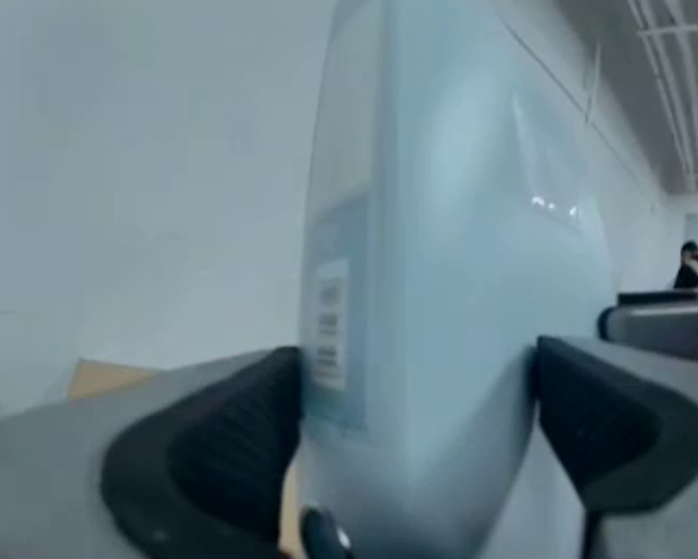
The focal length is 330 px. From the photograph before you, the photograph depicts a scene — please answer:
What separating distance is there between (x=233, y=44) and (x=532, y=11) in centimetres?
136.0

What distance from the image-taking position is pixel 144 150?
57.4 centimetres

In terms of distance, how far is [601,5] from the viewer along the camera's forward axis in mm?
1350

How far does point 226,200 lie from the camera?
68.4 cm

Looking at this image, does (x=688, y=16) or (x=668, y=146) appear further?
(x=668, y=146)

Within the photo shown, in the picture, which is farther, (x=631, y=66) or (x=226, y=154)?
(x=631, y=66)

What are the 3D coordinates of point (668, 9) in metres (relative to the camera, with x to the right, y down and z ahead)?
(1.674, -1.317, 0.814)

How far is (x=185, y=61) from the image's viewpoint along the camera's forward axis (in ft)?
1.79

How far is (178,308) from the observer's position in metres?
0.70

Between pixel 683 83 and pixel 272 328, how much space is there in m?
2.92

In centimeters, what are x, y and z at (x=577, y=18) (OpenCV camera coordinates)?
(133.2, -147.9, 120.9)

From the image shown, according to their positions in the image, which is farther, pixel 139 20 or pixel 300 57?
pixel 300 57

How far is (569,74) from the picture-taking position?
1.25m

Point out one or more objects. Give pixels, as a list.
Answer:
- folder (430,284)

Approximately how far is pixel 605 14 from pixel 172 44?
280.2 centimetres

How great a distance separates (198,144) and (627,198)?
9.976 ft

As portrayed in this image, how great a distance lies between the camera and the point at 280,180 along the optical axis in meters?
0.73

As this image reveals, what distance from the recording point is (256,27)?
580 mm
